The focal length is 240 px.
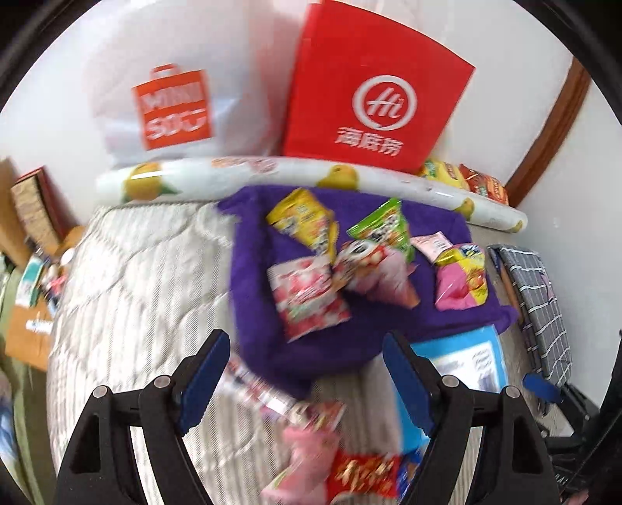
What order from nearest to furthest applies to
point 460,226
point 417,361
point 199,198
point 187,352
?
point 417,361 < point 187,352 < point 199,198 < point 460,226

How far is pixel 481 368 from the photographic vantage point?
17.2 centimetres

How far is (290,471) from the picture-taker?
13.3cm

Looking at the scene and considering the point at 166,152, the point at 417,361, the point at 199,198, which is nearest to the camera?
the point at 417,361

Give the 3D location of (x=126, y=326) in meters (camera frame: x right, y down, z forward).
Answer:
(-0.181, 0.057, 0.184)

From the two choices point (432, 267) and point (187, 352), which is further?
point (432, 267)

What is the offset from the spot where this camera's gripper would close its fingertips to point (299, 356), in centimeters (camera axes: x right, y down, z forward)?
(-0.6, 3.1, 4.4)

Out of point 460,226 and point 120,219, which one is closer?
point 120,219

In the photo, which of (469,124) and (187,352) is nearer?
(187,352)

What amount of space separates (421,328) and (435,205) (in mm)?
207

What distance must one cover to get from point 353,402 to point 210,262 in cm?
20.4

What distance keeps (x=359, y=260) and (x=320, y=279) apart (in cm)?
4.1

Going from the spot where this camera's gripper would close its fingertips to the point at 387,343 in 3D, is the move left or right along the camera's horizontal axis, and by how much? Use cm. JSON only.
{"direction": "right", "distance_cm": 3.9}

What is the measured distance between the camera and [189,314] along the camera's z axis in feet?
0.689

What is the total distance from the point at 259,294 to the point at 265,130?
0.220m

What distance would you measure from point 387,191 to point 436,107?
0.495 ft

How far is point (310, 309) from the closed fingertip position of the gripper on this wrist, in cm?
8.7

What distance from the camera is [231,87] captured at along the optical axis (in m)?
0.185

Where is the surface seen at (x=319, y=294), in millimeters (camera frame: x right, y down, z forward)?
(11, 23, 222)

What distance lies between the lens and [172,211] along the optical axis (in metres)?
0.270

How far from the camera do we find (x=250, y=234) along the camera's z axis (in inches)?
8.92

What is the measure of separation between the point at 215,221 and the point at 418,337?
27.4cm

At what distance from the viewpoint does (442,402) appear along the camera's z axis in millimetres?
63

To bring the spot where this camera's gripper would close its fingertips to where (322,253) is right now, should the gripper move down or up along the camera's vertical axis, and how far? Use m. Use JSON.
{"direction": "up", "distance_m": 0.052}

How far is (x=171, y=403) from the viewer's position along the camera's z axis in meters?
0.060

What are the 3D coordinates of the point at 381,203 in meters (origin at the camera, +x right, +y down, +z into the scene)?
(0.103, -0.092, 0.313)

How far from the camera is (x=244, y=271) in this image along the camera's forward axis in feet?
0.676
